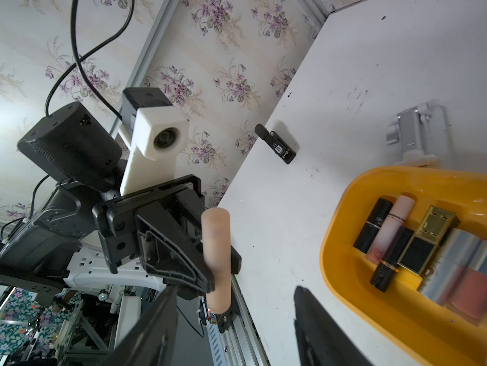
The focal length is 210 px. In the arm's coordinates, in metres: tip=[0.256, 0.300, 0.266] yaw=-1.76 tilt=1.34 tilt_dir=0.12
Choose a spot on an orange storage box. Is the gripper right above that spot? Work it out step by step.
Orange storage box: at (437, 337)
Going straight down, the gripper lands at: (403, 339)
Gap right in the picture ≈ 0.013 m
Gap up in the picture ≈ 0.005 m
Picture right, in the arm's axes = (cos(yaw), sin(yaw)) = (cos(-1.76), sin(-1.76)) = (-0.188, -0.982)
Picture up, in the arm's axes = (-sin(yaw), cos(yaw)) = (0.982, -0.188)
Move = gap right × picture right + gap up × picture up = 0.013 × (-0.188, -0.982) + 0.005 × (0.982, -0.188) = (0.002, -0.014) m
Goal = tip + move = (0.256, 0.300) + (0.002, -0.014) = (0.258, 0.286) m
Length of the move = √(0.002² + (-0.014)²) = 0.014 m
Lined up (within 0.02 m)? 0.014 < 0.02, so yes
